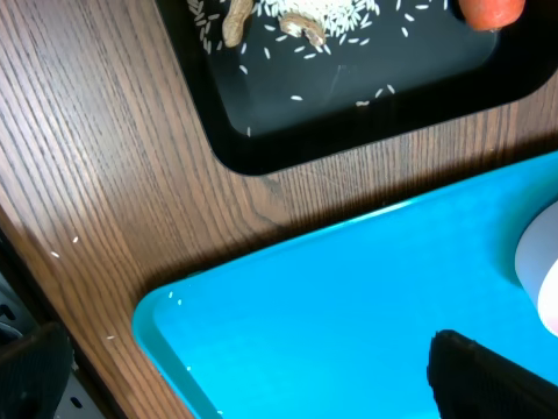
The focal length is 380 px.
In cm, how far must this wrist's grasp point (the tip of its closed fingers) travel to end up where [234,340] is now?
25.0

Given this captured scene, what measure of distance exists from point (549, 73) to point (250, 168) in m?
0.163

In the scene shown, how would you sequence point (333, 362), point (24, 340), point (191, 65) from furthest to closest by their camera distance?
1. point (333, 362)
2. point (191, 65)
3. point (24, 340)

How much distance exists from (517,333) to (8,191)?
434 millimetres

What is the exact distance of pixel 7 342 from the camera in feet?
0.873

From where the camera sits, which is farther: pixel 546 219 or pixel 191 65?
pixel 546 219

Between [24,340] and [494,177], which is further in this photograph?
[494,177]

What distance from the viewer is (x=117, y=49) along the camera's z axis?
21.3 cm

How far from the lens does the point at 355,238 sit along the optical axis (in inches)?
11.41

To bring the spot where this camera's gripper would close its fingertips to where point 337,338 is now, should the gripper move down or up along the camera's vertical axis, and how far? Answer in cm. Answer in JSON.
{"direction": "down", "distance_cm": 8.0}

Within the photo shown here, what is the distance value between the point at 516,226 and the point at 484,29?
0.159m

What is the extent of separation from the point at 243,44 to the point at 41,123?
13.7cm

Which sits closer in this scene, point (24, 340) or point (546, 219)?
point (24, 340)

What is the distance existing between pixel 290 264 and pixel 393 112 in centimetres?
13.3

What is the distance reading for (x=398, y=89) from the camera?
0.237 metres

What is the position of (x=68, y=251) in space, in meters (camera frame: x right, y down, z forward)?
(-0.160, 0.032, 0.274)

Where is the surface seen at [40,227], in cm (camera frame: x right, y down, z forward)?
(-17.4, 1.3, 26.2)

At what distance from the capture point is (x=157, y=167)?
0.250 meters

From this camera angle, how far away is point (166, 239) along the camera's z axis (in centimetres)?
27.8

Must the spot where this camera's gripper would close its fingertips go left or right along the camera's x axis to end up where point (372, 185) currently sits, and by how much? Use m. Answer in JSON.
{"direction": "right", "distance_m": 0.073}

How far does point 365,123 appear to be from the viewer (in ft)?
0.777

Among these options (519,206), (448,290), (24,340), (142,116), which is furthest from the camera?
(448,290)

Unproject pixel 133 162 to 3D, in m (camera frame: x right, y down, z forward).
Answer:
(-0.098, -0.032, 0.247)

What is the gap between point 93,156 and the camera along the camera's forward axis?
242mm

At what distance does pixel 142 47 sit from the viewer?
0.214 m

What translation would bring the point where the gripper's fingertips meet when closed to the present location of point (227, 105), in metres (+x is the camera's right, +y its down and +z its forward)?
(-0.024, -0.098, 0.135)

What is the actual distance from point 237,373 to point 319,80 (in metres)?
0.267
